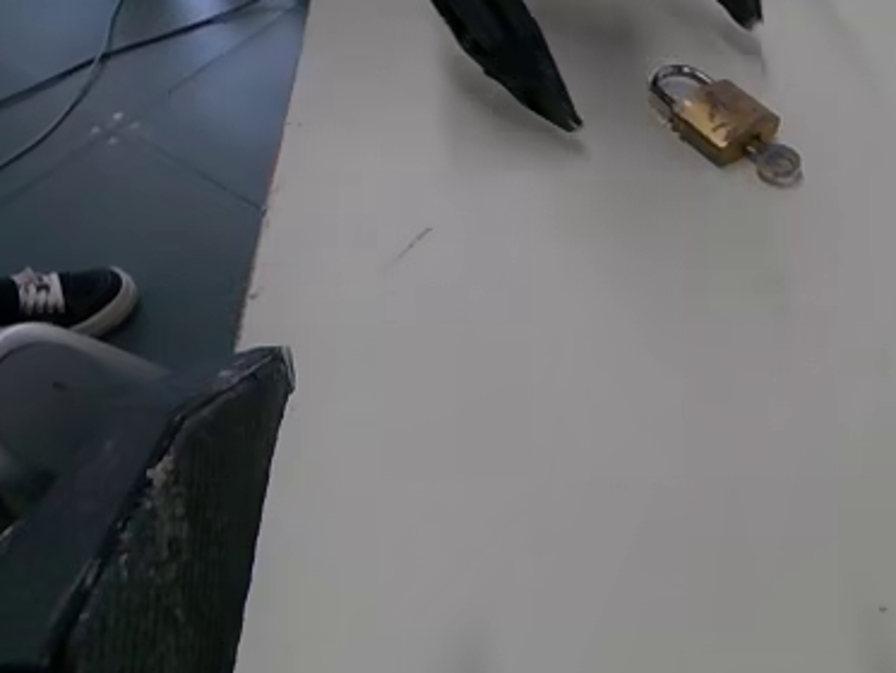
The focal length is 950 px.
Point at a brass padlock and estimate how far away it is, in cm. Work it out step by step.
Location: (714, 118)
Opposite edges: (657, 75), (799, 177)
Size in pixels = sqrt((799 - 657)^2 + (177 - 75)^2) = 175 px
True size: about 5.3 cm
Distance = focal length * true size / size in pixels = 950 * 5.3 / 175 = 28.8 cm
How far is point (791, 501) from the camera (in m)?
0.197
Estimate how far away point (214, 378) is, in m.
0.089
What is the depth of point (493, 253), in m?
0.248
